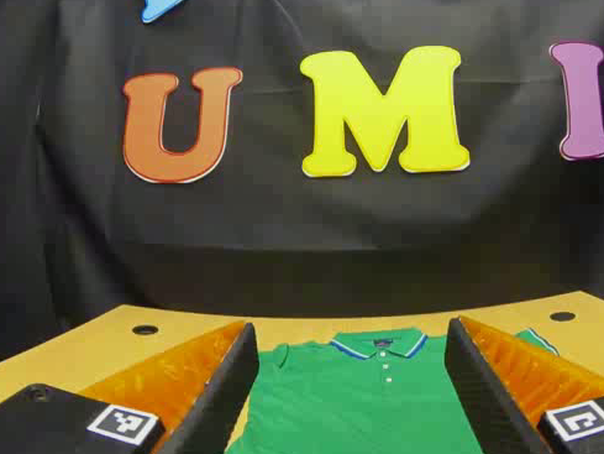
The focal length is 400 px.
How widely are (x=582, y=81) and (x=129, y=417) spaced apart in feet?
3.134

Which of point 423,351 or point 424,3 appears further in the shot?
point 424,3

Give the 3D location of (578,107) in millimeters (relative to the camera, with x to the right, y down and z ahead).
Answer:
(593, -274, 659)

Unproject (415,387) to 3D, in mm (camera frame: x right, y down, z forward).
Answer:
(143, 254, 482)

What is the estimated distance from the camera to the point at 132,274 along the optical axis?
87.1 centimetres

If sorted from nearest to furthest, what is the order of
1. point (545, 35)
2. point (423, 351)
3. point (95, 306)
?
1. point (423, 351)
2. point (545, 35)
3. point (95, 306)

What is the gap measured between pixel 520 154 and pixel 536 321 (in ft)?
1.263

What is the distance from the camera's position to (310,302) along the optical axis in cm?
82.3

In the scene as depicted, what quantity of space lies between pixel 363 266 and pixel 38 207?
80.3 cm

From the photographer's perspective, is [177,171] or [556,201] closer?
[556,201]

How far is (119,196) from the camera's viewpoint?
33.51 inches

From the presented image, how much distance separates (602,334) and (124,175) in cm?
103.4

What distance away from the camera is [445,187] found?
0.742 m

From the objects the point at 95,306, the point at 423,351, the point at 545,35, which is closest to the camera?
the point at 423,351

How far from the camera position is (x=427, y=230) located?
75.3 centimetres

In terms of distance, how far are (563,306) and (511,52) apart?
63.7 cm

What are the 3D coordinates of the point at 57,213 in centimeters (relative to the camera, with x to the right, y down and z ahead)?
(-62.3, -1.0, 86.5)

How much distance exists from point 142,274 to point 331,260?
0.440 metres

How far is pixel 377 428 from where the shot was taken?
1.324 ft

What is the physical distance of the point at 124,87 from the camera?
0.856m

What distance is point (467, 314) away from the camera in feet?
2.433

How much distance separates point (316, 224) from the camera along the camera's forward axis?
0.791 m

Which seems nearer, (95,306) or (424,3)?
(424,3)
